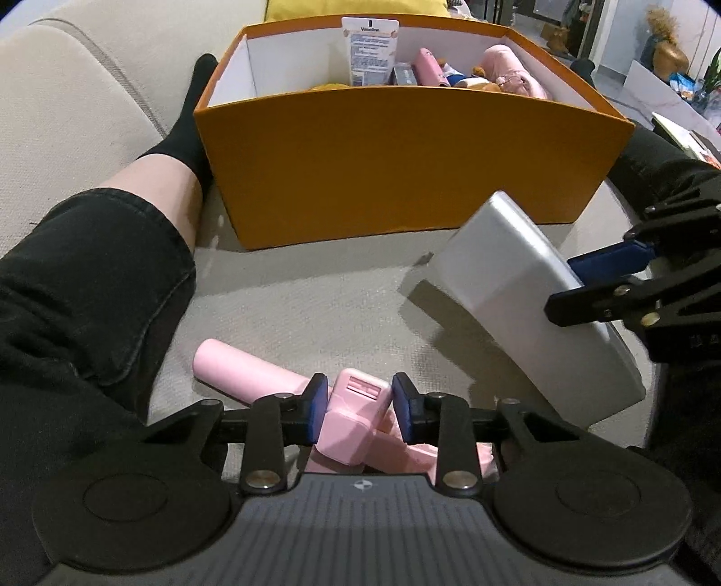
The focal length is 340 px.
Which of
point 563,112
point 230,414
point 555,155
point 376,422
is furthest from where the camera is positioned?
point 555,155

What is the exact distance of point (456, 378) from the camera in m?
0.194

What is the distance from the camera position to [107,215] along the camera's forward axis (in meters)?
0.147

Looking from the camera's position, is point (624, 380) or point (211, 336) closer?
point (624, 380)

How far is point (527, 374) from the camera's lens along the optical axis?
176 mm

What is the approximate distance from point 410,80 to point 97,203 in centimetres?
28.3

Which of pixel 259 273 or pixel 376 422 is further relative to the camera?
pixel 259 273

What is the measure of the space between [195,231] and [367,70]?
0.238m

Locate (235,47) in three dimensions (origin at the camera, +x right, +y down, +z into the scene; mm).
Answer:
(-110, -216, 208)

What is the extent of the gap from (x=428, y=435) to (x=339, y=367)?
107 millimetres

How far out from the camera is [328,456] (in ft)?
0.436

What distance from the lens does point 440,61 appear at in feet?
0.971

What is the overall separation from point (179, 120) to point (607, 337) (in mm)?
451

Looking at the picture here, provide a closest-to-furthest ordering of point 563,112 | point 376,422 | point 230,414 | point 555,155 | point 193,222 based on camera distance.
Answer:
point 230,414 < point 376,422 < point 563,112 < point 555,155 < point 193,222

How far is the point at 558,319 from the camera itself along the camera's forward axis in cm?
13.9

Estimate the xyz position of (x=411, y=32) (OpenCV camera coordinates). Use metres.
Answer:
(0.050, -0.286, 0.270)

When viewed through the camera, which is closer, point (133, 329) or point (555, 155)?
point (133, 329)

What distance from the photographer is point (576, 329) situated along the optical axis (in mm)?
145

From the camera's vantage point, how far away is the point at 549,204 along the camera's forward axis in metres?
0.233

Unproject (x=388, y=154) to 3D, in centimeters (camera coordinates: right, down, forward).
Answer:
(1.4, -8.3, 17.9)

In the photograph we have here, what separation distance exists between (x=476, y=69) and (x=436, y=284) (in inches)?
9.55

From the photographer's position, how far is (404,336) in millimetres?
208

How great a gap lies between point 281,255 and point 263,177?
7.0 cm
